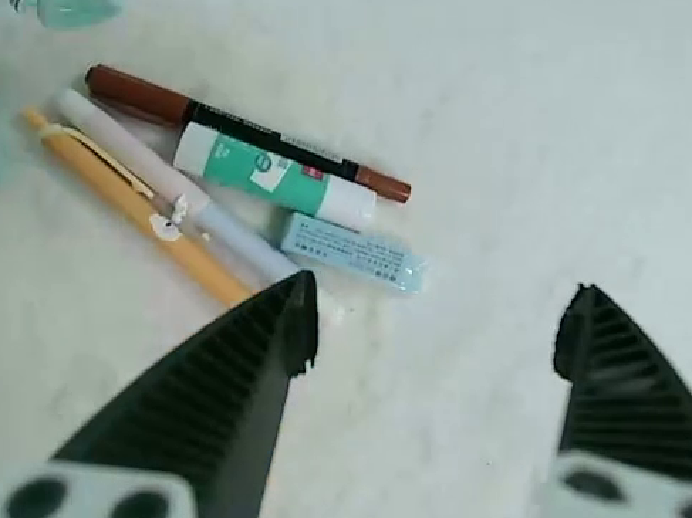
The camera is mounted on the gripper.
<question>If the photo is rotated 180 degrees, on which side of the pale blue eraser does the brown pen located at x=232, y=124 appear, right or left?</question>
<answer>right</answer>
<question>From the camera's view, which of right or left makes the statement 'the lavender pen located at x=195, y=216 lies to the ___ of the pale blue eraser' true?</question>
<answer>left</answer>
<question>If a scanner read the photo column by column starting from the right, which would it reach first: the brown pen located at x=232, y=124 or the orange pen located at x=124, y=195?</question>
<answer>the brown pen</answer>
